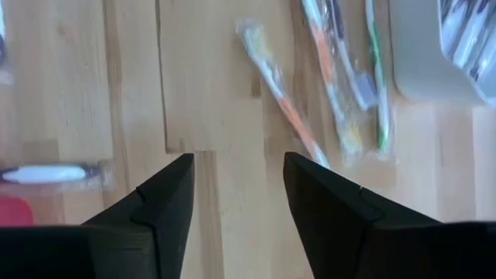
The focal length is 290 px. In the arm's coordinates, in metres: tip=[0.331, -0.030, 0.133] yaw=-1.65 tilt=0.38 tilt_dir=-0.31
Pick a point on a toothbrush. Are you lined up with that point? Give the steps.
Toothbrush: at (250, 29)
Spot straight below the gripper: (215, 141)
Gap right in the picture: about 0.029 m
Gap up in the picture: about 0.097 m
Picture right, in the arm's axes = (cos(yaw), sin(yaw)) = (cos(-1.65), sin(-1.65)) = (-0.079, -0.997)
Picture up, in the arm's axes = (-sin(yaw), cos(yaw)) = (0.997, -0.079)
Move = gap right * picture right + gap up * picture up = 0.029 * (-0.079, -0.997) + 0.097 * (0.997, -0.079) = (0.094, -0.037) m
Target = tip + move = (0.331, -0.030) + (0.094, -0.037) = (0.425, -0.067) m
Distance to move = sqrt(0.094^2 + (-0.037)^2) = 0.101 m
Lined up (within 0.02 m)? 0.101 >= 0.02, so no
